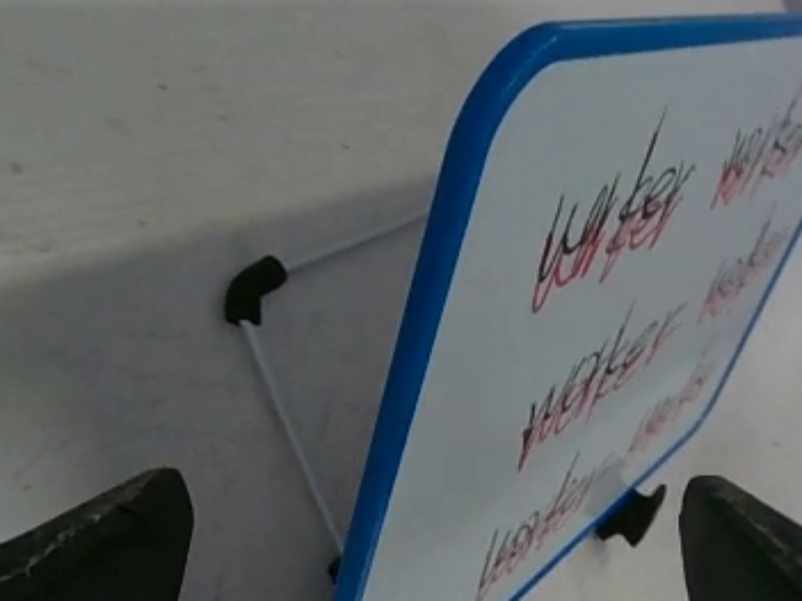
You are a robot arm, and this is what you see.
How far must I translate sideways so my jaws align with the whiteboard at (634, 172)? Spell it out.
right four centimetres

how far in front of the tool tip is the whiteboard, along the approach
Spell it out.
nine centimetres

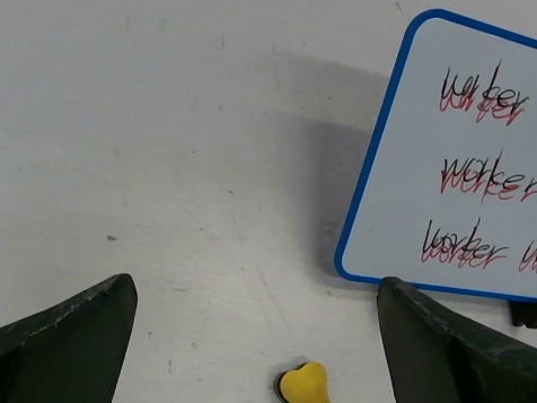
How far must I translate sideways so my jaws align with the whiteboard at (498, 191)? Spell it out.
right nineteen centimetres

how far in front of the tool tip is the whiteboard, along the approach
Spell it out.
eighteen centimetres

